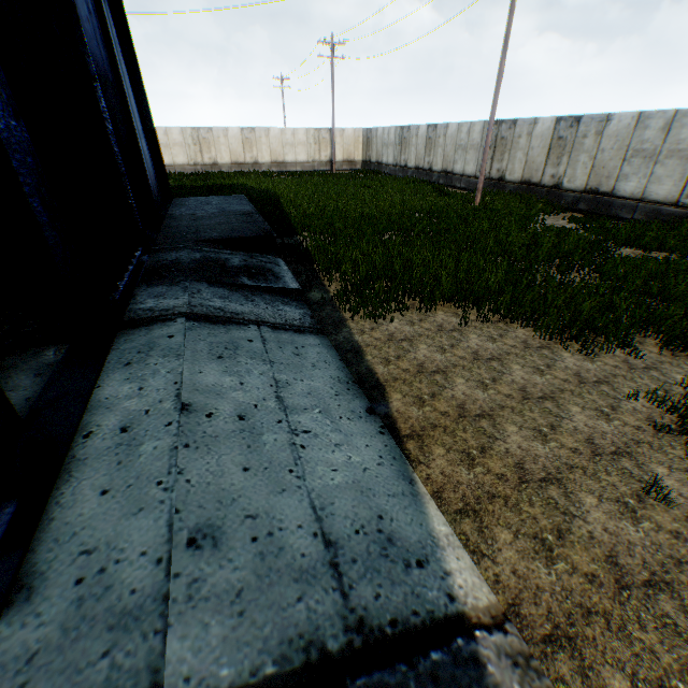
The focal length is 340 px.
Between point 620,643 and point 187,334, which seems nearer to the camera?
point 620,643

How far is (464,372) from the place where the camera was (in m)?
5.07

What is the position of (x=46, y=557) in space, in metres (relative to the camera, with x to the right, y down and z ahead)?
(-1.89, 1.36, 2.19)

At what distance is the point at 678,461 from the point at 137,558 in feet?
16.7

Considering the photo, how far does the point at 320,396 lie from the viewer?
4297mm

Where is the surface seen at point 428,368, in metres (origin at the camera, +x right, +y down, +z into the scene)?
(1.27, 0.36, 5.16)

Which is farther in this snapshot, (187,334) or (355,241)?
(355,241)

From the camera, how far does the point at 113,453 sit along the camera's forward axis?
2910mm

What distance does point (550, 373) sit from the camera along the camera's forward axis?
504 centimetres

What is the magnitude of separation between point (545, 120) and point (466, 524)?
65.1 feet

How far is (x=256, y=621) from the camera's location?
2.01 m

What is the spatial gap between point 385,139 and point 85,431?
111 ft

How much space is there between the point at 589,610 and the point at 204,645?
2653mm

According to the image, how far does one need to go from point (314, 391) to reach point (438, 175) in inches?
974

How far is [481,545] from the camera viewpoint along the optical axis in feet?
9.57

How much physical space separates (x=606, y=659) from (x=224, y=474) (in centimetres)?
297

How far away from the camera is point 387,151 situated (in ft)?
100

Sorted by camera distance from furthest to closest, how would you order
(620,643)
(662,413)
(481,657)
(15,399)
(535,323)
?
(535,323)
(662,413)
(15,399)
(620,643)
(481,657)

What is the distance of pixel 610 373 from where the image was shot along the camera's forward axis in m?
5.04

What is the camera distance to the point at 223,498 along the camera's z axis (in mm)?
2658

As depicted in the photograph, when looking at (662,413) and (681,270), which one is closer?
(662,413)

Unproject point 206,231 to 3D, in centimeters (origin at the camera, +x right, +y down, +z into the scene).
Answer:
(-390, -320, 980)

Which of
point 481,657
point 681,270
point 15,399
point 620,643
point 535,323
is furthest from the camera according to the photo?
point 681,270
